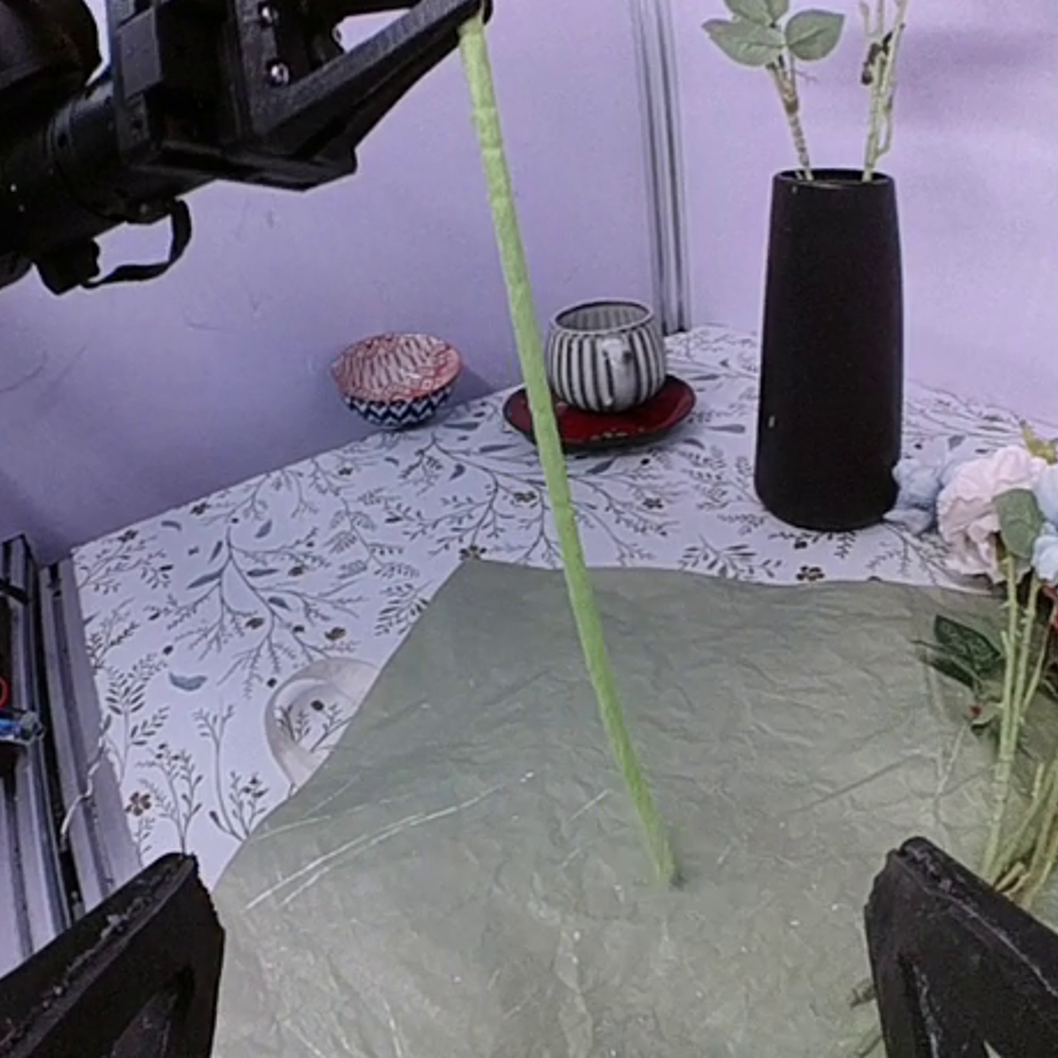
<question>Taking the small patterned bowl at (395,379) as the fixed target, in which direction, right or left, must the red saucer at (655,418) travel within the frame?
(A) left
(B) right</question>
<answer>(A) left</answer>
<question>which way does the black vase need to move to get to the striped cup? left or right?
(A) right
(B) left</question>
<answer>(B) left</answer>
<question>Would a finger opening of 0.08 meters be wide enough for the small patterned bowl at (395,379)?
(A) Yes
(B) No</question>
<answer>(B) No</answer>
<question>Using the black vase as the baseline, is the small patterned bowl at (395,379) closer to the camera or farther from it?
(A) closer
(B) farther</question>
<answer>(B) farther</answer>
